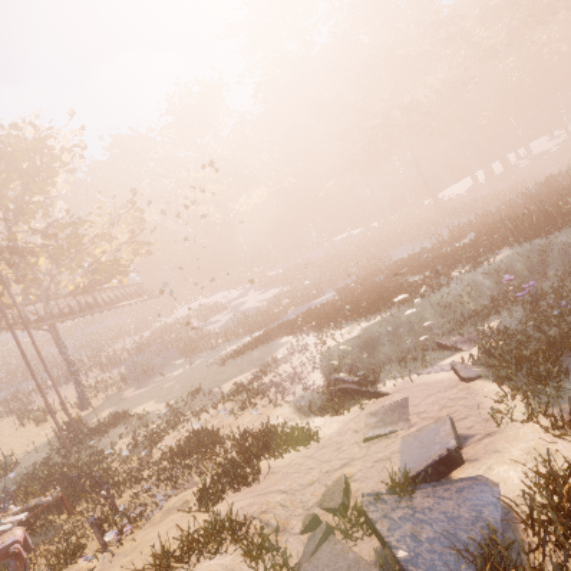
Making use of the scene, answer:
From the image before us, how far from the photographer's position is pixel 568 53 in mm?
63145

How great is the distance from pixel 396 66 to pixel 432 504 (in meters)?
54.5

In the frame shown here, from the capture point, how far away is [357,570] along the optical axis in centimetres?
523

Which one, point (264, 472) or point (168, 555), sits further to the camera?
point (264, 472)

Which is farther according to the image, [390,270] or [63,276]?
[63,276]

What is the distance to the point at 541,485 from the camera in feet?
18.3

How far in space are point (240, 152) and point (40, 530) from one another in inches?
2074

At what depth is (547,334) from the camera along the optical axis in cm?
996

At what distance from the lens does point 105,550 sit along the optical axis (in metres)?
9.40

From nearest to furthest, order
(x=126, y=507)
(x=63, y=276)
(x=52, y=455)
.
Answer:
(x=126, y=507) → (x=52, y=455) → (x=63, y=276)

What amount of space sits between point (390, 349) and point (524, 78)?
263 feet

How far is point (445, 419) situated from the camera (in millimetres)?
8809

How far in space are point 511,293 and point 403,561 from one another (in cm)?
1276

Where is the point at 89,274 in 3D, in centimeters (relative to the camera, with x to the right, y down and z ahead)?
(-1337, -73, 3077)

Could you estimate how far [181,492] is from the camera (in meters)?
10.7

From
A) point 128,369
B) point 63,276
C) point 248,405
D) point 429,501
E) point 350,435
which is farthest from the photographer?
point 63,276

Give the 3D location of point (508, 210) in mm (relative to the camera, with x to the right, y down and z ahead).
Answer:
(15534, -5271, 32645)

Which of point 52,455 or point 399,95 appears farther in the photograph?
point 399,95

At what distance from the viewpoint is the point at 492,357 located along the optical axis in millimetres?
10994

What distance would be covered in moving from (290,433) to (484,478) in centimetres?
550

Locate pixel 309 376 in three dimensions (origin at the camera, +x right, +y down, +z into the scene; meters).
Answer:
(0.70, 2.82, 14.27)

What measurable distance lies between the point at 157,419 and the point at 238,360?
5.48 meters

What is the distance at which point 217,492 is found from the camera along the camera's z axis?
32.9 feet
